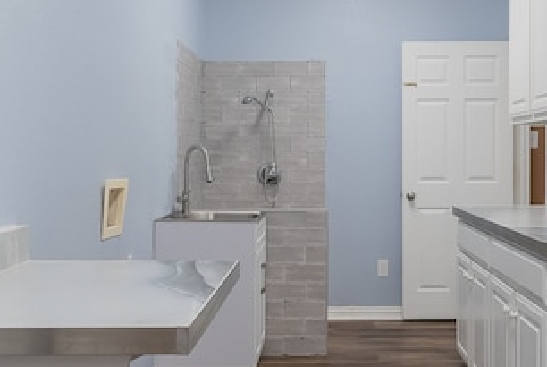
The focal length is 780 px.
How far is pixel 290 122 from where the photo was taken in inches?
207

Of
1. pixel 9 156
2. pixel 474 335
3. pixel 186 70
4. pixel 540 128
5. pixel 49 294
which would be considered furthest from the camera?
pixel 540 128

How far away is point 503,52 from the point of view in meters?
5.41

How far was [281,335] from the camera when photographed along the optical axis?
4652 mm

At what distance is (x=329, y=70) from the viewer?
5.59 m

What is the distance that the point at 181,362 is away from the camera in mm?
4091

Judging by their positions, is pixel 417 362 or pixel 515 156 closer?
pixel 417 362

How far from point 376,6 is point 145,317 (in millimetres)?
4536

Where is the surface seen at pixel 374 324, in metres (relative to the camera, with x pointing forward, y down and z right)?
(5.47, 1.00, 0.72)

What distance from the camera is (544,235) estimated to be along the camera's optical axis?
9.05 feet

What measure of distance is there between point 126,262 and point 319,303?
2.69 metres

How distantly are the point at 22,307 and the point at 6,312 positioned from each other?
1.8 inches

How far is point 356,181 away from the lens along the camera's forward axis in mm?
5624

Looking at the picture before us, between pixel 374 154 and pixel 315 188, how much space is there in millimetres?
603

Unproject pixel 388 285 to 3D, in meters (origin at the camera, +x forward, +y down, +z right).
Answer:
(5.65, 0.75, 0.85)

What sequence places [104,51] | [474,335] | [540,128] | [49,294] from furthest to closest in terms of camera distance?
[540,128] > [474,335] > [104,51] > [49,294]

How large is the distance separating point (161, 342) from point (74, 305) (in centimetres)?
29

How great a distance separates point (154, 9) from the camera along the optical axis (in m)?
3.99

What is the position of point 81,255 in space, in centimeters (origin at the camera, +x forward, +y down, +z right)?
(285, 25, -68)

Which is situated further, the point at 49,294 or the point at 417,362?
the point at 417,362

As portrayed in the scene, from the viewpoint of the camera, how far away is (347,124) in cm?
561

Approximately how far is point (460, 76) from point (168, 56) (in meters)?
2.20
